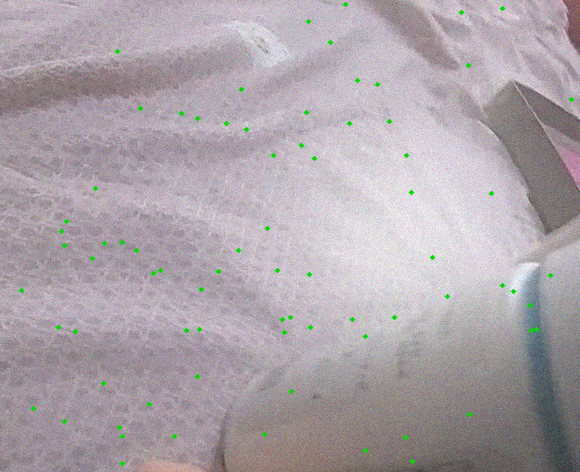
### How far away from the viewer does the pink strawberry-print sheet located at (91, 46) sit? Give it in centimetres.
18

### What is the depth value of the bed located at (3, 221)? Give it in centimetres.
12

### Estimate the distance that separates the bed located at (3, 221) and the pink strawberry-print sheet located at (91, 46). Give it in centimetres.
9

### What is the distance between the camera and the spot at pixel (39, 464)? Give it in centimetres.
10

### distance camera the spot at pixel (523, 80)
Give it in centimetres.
45

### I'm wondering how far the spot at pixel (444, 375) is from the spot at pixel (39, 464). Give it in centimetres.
8

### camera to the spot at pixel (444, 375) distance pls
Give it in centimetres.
8

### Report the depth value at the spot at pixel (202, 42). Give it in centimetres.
22

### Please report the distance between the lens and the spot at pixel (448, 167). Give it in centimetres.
26

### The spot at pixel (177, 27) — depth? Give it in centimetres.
22

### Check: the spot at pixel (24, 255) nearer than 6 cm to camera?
Nope

